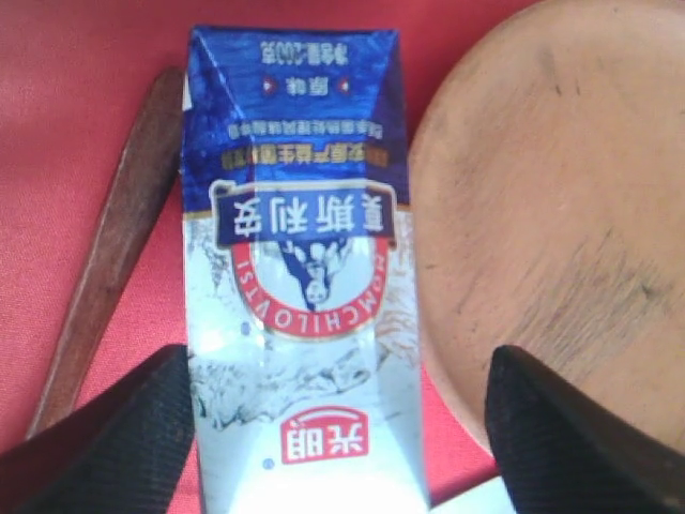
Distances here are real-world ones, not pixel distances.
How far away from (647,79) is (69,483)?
0.604 feet

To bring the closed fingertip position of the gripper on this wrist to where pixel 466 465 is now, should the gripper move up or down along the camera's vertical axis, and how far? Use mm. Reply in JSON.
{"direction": "down", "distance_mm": 32}

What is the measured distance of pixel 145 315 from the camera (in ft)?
0.46

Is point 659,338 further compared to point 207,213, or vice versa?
point 659,338

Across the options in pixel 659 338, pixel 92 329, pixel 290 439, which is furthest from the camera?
pixel 659 338

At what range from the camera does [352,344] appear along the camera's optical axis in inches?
4.03

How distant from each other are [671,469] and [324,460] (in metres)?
0.06

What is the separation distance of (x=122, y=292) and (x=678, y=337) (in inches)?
6.36

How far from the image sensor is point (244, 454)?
0.325 feet

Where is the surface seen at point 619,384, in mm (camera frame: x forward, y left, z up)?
(157, -82, -44)

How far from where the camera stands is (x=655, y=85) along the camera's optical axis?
6.64 inches

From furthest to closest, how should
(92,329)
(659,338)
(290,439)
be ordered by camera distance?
(659,338), (92,329), (290,439)

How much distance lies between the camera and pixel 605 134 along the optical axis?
165 mm

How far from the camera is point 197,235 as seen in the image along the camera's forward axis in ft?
0.36

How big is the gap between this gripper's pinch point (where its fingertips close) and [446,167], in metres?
0.07

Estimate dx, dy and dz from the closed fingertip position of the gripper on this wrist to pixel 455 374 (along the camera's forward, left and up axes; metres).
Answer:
(0.022, -0.029, -0.003)

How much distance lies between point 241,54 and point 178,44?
52mm

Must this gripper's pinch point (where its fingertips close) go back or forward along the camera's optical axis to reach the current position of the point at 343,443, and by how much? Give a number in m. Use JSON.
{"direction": "back", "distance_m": 0.019}

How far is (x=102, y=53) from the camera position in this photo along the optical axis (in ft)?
0.47

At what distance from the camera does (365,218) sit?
105mm

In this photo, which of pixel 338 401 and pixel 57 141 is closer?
pixel 338 401

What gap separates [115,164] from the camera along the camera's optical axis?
0.466 ft

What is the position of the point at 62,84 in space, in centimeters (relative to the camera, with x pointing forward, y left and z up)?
(14.1, 7.4, 4.0)

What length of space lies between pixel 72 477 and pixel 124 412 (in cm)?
1.8

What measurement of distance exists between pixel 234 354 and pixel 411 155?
0.07 m

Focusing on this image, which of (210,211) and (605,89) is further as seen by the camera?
(605,89)

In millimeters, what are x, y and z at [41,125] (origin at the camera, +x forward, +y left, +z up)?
(140, 78, 29)
